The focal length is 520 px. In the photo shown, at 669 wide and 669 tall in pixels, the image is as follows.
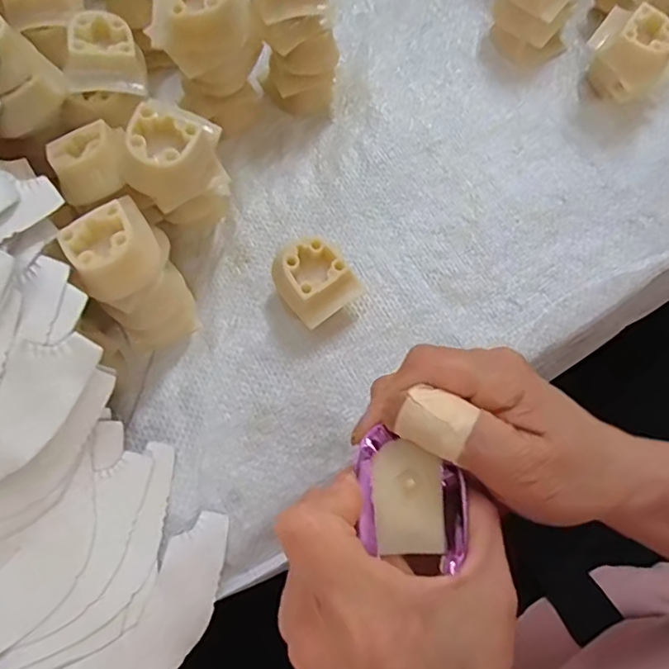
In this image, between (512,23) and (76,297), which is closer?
(76,297)

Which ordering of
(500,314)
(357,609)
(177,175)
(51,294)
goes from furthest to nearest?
(500,314), (177,175), (51,294), (357,609)

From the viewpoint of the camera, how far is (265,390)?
0.278m

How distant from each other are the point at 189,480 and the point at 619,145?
32.4 cm

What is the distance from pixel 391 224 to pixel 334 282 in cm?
6.8

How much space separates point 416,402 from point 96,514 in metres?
0.165

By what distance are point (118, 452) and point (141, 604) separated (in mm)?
71

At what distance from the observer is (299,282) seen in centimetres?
26.5

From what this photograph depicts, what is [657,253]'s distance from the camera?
0.305m

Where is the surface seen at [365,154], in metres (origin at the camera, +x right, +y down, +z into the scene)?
(0.019, -0.113, 0.324)

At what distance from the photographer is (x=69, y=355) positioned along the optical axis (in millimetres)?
217

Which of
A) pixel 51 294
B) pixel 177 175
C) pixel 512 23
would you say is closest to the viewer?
pixel 51 294

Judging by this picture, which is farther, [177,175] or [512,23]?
[512,23]

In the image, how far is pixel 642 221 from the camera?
0.311 m

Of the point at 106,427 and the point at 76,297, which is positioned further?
the point at 106,427

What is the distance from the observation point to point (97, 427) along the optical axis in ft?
0.785

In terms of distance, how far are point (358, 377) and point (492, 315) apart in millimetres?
85

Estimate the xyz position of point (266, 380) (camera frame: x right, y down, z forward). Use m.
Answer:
(-0.037, 0.025, 0.280)

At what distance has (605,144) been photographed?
32.8 centimetres

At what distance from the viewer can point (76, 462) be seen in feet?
0.786

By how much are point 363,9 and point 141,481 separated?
0.340m

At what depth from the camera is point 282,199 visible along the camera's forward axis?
31.5cm

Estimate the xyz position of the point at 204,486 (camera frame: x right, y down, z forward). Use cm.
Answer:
(-6.6, 7.6, 26.1)
